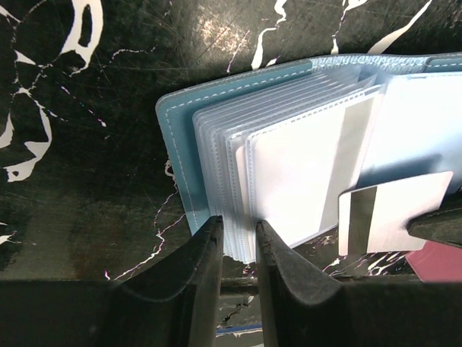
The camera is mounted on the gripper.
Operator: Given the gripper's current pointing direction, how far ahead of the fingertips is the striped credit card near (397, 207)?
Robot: 0.9 inches.
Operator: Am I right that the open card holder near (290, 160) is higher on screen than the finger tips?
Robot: Yes.
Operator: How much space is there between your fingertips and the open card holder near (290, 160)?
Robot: 1.7 inches.
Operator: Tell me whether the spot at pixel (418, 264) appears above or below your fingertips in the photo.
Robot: Below.
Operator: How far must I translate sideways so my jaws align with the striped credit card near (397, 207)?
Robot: 3.4 inches right.
